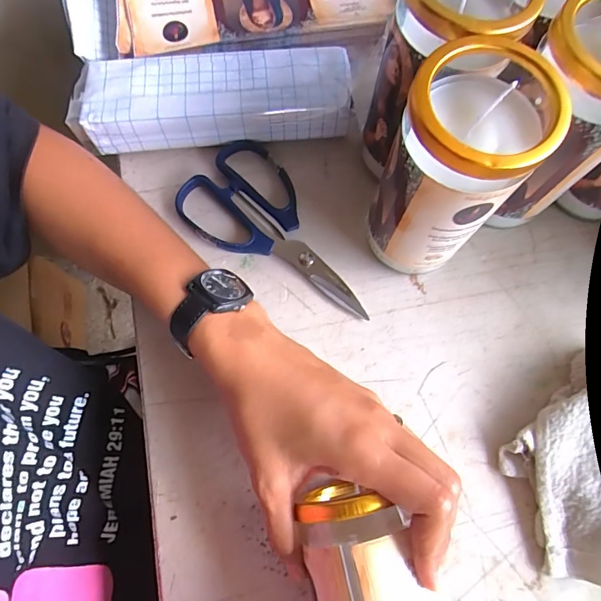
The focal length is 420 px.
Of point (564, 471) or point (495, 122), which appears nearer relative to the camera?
point (495, 122)

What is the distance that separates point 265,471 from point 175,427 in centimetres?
9.0

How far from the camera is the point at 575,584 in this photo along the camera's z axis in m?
0.253

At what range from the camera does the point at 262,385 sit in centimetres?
21.5

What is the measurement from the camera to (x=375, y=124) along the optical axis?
0.287 metres

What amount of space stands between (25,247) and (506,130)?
1.022ft

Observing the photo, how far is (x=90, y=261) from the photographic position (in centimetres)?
26.1

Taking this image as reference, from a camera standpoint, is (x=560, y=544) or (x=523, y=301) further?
(x=523, y=301)

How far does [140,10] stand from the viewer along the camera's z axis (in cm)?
33.4

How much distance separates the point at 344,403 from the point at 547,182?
186 mm

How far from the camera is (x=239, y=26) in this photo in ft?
1.098

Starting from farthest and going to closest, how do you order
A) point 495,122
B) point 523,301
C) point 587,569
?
point 523,301 > point 587,569 > point 495,122

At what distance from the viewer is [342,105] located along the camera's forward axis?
0.307 metres

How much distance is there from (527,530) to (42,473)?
0.993 feet

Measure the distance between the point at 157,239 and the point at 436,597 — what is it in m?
0.241

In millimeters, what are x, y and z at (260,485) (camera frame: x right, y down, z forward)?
(-21, 96, 215)

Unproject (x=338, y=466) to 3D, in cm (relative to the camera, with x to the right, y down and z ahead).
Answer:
(1.8, 8.0, 19.9)

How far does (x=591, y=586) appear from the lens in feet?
0.831

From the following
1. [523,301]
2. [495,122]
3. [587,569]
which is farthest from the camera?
[523,301]

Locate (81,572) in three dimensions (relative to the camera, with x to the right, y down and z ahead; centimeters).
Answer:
(-14.4, 17.9, 27.3)

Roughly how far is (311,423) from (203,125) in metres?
0.232

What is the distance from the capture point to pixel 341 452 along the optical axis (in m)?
0.198
